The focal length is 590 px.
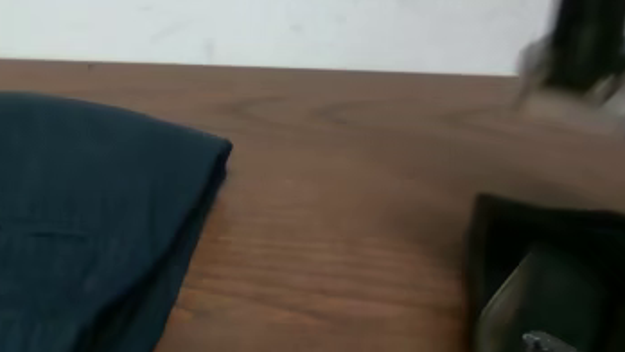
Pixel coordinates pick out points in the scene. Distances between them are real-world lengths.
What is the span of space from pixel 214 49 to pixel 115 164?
268 mm

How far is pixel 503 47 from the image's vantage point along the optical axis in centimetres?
60.9

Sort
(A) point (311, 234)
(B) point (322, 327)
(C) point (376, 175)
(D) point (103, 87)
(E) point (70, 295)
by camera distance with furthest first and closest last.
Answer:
(D) point (103, 87) → (C) point (376, 175) → (A) point (311, 234) → (B) point (322, 327) → (E) point (70, 295)

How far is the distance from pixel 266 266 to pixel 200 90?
247 mm

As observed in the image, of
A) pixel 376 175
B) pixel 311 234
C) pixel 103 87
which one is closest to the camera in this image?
pixel 311 234

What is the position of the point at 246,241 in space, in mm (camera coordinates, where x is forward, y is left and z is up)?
(372, 43, -42)

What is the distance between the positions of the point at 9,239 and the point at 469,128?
15.11 inches

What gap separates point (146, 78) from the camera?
55.9 cm

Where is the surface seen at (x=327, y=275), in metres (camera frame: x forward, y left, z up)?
(0.354, -0.008, -0.059)

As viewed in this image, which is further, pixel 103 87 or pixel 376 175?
pixel 103 87

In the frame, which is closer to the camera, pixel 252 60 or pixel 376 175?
pixel 376 175

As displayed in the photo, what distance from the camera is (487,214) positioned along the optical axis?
1.258ft

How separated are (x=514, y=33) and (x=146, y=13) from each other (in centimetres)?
36.4

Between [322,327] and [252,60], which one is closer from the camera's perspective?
[322,327]

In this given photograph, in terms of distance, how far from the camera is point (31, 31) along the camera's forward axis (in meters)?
0.558

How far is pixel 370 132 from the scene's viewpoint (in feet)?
1.667

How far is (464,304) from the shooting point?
13.65 inches

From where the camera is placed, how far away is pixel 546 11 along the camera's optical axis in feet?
1.936

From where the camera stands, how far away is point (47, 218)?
30.5cm

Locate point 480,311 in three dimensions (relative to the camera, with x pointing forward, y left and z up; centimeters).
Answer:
(32.1, -8.7, -7.1)

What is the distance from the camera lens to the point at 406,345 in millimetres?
316

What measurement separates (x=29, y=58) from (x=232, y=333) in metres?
0.420

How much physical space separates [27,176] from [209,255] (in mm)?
119
